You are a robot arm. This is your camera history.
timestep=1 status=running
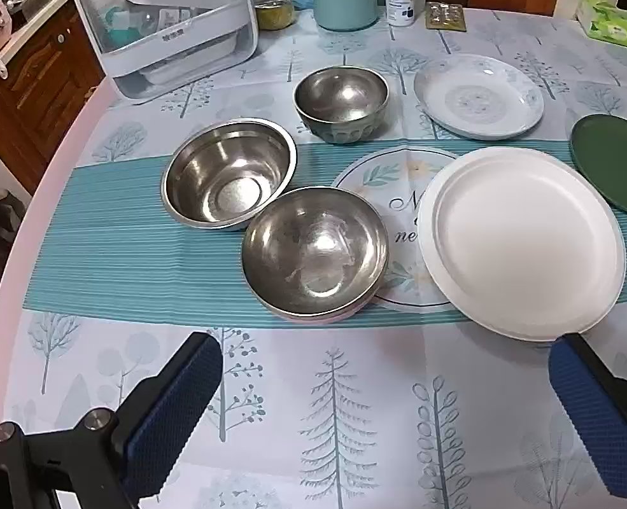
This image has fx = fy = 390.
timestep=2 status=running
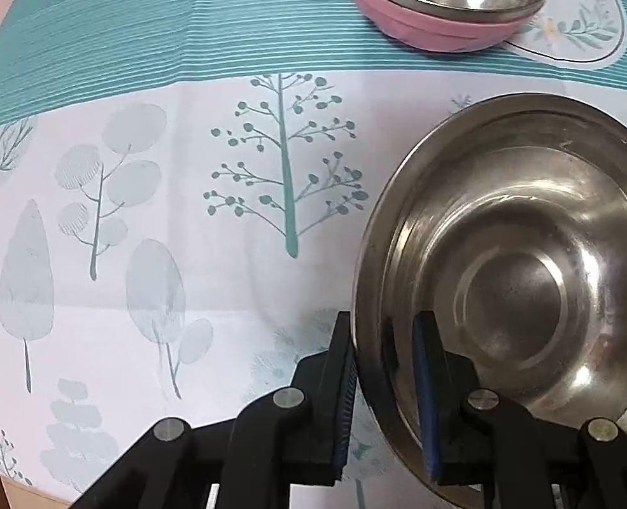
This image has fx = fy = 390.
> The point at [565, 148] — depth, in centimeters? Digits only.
12.9
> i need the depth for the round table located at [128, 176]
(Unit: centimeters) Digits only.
20.6
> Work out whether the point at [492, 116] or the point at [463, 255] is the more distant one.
point at [463, 255]
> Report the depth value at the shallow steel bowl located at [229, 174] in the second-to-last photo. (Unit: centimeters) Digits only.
44.7
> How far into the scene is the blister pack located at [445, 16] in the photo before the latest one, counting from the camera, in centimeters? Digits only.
58.6
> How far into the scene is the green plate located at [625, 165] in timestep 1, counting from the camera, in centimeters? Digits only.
37.8
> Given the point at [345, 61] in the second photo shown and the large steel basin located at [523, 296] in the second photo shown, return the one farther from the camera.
point at [345, 61] in the second photo shown
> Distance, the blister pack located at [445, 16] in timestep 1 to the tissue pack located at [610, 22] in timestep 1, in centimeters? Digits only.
35.5
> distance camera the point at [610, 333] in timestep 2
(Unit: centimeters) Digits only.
14.1
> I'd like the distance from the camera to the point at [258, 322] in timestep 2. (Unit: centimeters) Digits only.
18.8
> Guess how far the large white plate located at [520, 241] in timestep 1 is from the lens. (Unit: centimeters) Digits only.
35.9
